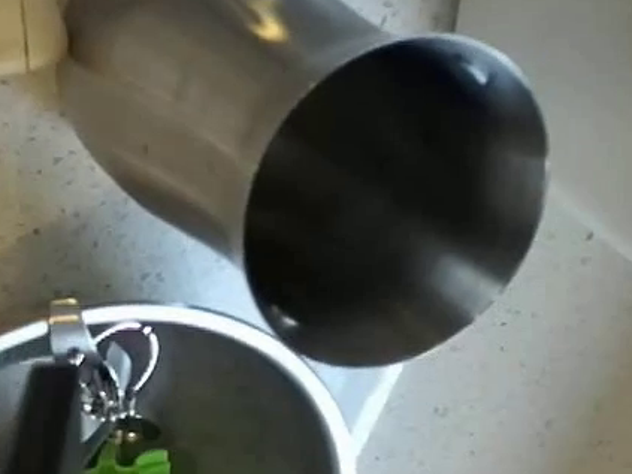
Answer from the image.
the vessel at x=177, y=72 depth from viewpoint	29.2 centimeters
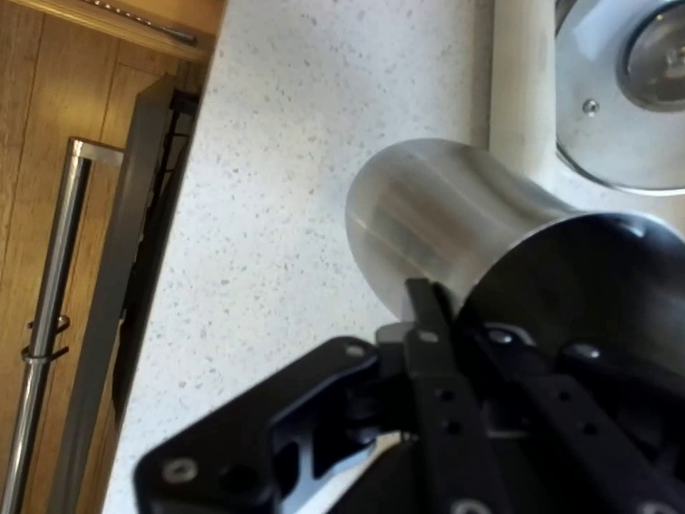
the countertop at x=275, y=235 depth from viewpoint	32.0 centimeters
